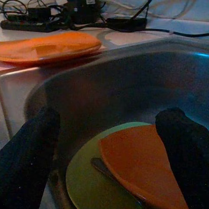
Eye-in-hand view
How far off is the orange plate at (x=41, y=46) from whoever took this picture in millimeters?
376 mm
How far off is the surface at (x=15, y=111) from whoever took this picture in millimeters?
179 mm
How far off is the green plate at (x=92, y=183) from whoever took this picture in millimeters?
277 mm
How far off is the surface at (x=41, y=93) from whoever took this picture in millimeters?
242 mm
